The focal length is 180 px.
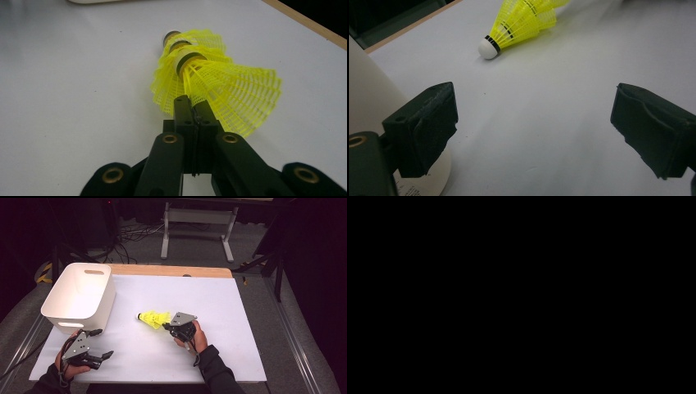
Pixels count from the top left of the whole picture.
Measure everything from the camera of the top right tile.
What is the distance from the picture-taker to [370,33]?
4.342 ft

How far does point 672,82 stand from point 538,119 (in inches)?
5.10

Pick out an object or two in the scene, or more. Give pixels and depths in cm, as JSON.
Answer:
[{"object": "shuttlecocks", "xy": [521, 24], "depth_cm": 23.2}]

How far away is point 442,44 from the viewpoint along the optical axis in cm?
30.2

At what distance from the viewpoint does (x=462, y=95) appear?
20.3 cm

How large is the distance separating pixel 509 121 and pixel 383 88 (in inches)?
3.96

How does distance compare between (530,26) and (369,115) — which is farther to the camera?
(530,26)

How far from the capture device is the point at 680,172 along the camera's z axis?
0.063m

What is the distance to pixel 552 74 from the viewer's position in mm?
200

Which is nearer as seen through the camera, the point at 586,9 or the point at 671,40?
the point at 671,40

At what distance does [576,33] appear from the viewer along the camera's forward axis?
0.822 feet

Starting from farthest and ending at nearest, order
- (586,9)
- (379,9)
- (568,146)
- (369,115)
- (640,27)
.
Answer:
(379,9) → (586,9) → (640,27) → (568,146) → (369,115)

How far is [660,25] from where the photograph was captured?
0.227m

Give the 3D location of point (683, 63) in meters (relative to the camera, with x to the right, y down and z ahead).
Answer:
(0.161, -0.034, 0.177)

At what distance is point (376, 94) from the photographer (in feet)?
0.283

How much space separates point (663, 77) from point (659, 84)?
0.012m

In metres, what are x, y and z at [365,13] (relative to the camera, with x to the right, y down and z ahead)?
(-1.153, -0.625, 1.301)

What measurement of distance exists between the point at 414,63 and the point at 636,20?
33.5cm
